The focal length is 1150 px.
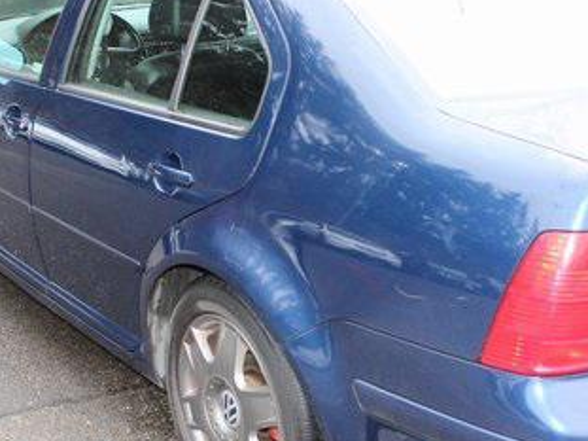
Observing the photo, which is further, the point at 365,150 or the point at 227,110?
the point at 227,110

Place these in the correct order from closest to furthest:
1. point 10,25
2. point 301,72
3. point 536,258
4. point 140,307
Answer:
point 536,258 < point 301,72 < point 140,307 < point 10,25

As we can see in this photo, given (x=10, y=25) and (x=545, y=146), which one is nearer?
(x=545, y=146)

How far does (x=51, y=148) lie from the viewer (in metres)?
3.53

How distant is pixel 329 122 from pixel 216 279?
22.1 inches

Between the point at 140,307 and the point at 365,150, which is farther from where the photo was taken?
the point at 140,307

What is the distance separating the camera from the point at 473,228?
221 cm

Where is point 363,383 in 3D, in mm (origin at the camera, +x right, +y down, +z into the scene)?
(150, 349, 2446)

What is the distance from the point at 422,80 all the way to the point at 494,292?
1.90ft

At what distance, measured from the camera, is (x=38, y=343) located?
4.25 m

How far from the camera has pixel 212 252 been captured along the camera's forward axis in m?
2.79

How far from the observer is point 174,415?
3202 mm

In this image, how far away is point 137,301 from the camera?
10.7 ft

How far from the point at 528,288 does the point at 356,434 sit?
58 centimetres

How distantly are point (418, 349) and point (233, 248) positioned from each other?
602 mm

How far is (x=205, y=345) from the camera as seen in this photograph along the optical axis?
3.01 metres

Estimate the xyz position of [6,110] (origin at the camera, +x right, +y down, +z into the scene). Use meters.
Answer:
(-0.95, -0.36, 3.81)

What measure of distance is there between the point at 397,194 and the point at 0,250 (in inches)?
88.9

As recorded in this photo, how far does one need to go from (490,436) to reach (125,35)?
5.92ft

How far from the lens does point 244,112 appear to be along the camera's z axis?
280 centimetres

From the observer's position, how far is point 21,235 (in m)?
3.94

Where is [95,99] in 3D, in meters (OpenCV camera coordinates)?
(-0.57, -0.35, 3.34)

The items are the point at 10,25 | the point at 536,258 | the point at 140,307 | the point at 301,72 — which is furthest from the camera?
the point at 10,25
